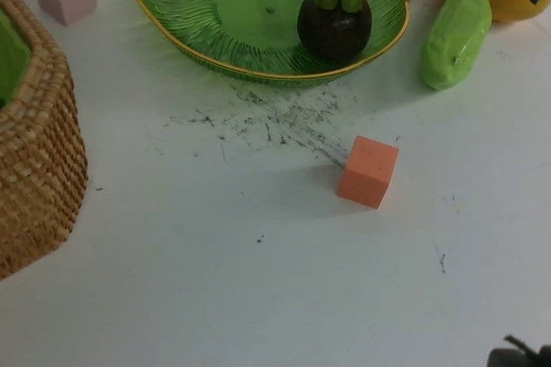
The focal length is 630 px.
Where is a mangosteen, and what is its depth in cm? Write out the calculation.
Location: (333, 13)
Opposite edges: (297, 20), (371, 20)
Size in the image = 371 - 297 = 74 px
True size ≈ 6.0 cm
Depth = focal length · true size / size in the image = 630 · 6.0 / 74 = 51.1 cm
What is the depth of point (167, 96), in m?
0.52
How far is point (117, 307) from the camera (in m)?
0.41
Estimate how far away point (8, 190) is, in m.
0.35
